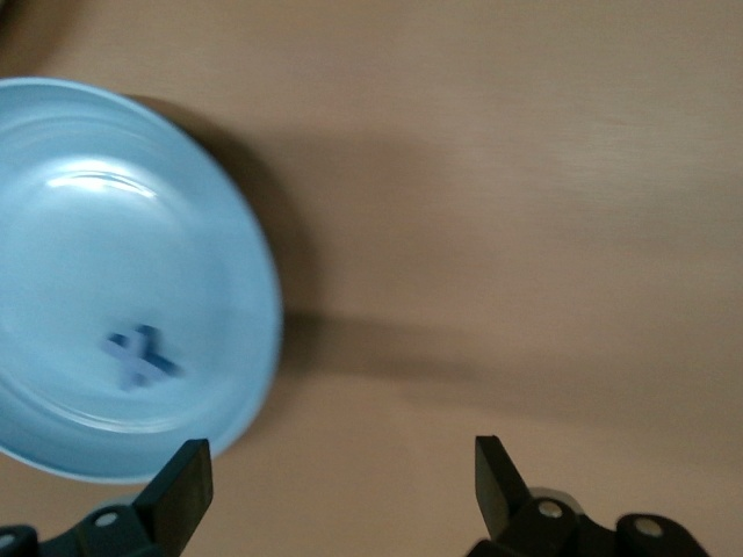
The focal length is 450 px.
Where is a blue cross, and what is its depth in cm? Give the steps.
Location: (143, 366)
Opposite edges: (129, 335), (151, 381)
Apparent size = sqrt((151 - 129)**2 + (381 - 335)**2) = 51 px
Physical size ~ 2.6 cm
Depth = focal length * physical size / apparent size = 450 * 2.6 / 51 = 22.9 cm
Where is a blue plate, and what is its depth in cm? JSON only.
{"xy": [141, 298], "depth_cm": 22.5}
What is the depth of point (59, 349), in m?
0.237
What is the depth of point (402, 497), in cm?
24.6
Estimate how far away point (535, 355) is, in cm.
22.0
